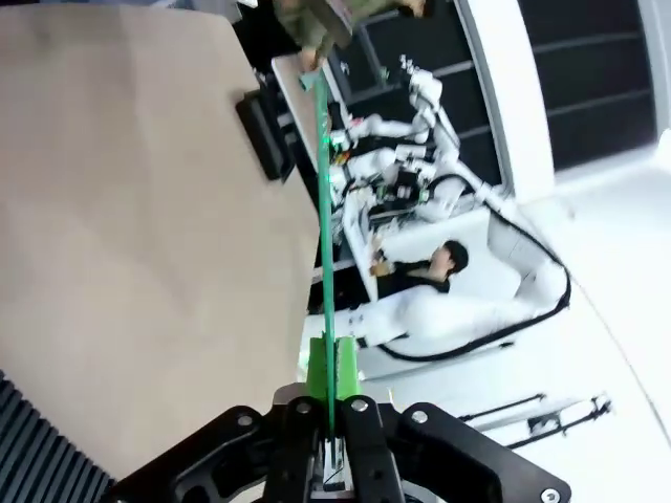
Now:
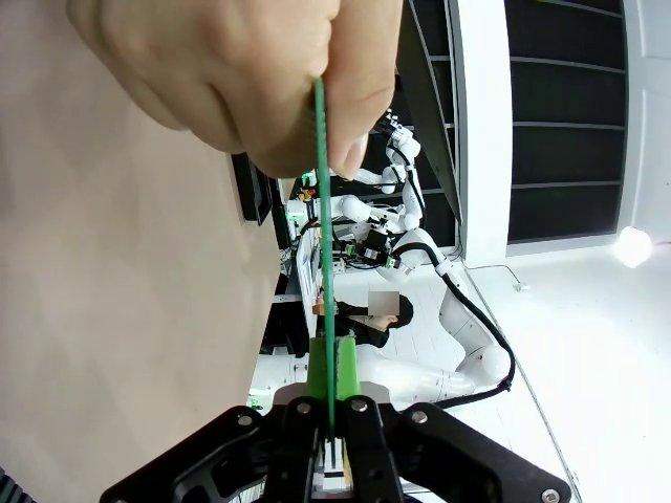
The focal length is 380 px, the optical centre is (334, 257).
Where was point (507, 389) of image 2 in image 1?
[567, 306]
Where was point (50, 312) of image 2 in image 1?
[67, 264]
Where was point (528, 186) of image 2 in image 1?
[563, 110]
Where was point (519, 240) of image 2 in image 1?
[565, 167]
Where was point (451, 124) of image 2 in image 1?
[470, 61]
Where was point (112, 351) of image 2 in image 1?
[136, 299]
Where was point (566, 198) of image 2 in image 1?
[602, 116]
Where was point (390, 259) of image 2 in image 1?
[422, 194]
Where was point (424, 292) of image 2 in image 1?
[481, 236]
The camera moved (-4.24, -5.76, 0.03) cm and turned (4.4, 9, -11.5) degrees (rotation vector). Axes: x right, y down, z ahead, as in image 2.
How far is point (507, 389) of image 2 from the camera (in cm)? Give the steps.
Same point in image 1: (567, 306)
Lens distortion: too large to triangulate
Estimated depth: about 87.2 cm
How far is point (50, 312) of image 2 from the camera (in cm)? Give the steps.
Same point in image 1: (67, 264)
Lens distortion: too large to triangulate
Estimated depth: about 19.9 cm
